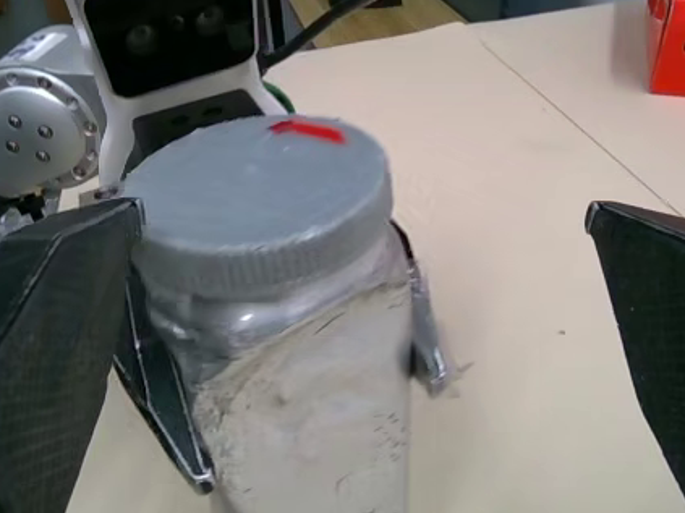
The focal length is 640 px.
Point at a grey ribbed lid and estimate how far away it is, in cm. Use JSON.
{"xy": [258, 207], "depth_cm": 10.6}
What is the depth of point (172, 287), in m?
0.103
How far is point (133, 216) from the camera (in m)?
0.101
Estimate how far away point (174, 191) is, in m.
0.117
